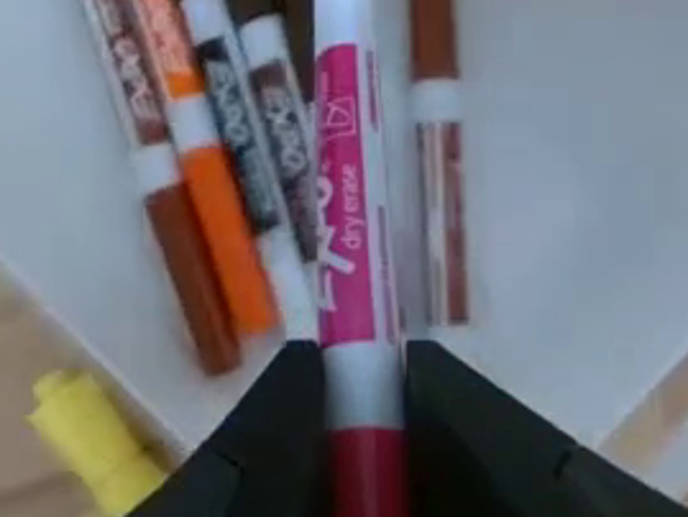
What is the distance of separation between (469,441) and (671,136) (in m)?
0.163

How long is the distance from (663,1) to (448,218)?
0.081m

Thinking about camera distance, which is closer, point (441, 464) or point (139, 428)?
point (441, 464)

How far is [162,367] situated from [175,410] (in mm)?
12

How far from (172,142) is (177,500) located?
0.149 meters

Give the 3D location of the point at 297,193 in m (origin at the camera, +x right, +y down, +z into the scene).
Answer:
(-0.012, -0.016, 0.202)

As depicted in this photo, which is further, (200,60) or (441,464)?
(200,60)

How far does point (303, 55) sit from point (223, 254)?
0.173ft

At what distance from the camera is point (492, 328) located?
214 mm

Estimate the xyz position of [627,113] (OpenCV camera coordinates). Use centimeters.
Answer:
(7.2, -3.7, 21.5)

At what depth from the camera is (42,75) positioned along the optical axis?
20.9cm

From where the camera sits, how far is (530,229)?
0.214 m

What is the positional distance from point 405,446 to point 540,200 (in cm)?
13.1

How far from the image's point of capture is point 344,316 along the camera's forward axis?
0.336ft

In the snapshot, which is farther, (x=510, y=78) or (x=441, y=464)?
(x=510, y=78)

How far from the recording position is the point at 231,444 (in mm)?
76

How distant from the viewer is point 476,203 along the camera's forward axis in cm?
21.4

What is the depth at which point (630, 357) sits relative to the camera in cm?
21.6

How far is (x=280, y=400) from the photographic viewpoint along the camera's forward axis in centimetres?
8.7

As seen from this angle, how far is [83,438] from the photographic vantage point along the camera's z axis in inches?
7.80

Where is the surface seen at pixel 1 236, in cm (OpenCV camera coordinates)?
(-8.9, -0.6, 20.9)
